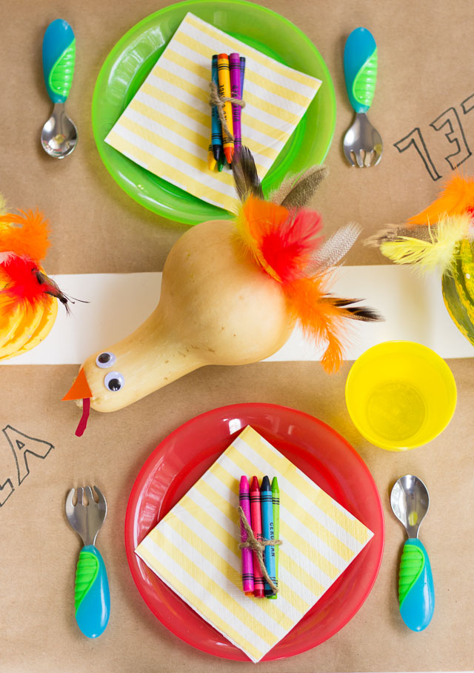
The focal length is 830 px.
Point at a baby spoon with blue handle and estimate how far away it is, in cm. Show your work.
Pixel: (414, 553)
Opposite edges: (408, 474), (418, 630)
Span in pixels = √((418 - 408)² + (630 - 474)²) = 156 px
Physical span ≈ 12.4 cm
Distance = focal length · physical span / span in pixels = 830 · 12.4 / 156 = 66.0 cm
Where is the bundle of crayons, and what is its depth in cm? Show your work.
Pixel: (262, 529)
Opposite edges: (256, 477), (261, 597)
Span in pixels = √((261 - 256)² + (597 - 477)²) = 120 px
Physical span ≈ 9.3 cm
Distance = focal length · physical span / span in pixels = 830 · 9.3 / 120 = 64.3 cm
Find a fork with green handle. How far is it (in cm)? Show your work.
Pixel: (89, 562)
Opposite edges: (85, 488), (94, 637)
Span in pixels = √((94 - 85)² + (637 - 488)²) = 149 px
Physical span ≈ 11.9 cm
Distance = focal length · physical span / span in pixels = 830 · 11.9 / 149 = 66.3 cm
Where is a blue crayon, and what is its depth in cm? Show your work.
Pixel: (267, 530)
Opposite edges: (264, 476), (270, 595)
Span in pixels = √((270 - 264)² + (595 - 476)²) = 119 px
Physical span ≈ 9.2 cm
Distance = focal length · physical span / span in pixels = 830 · 9.2 / 119 = 64.2 cm
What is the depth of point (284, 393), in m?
0.69
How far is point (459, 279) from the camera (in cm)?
64.9
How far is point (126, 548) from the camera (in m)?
0.66
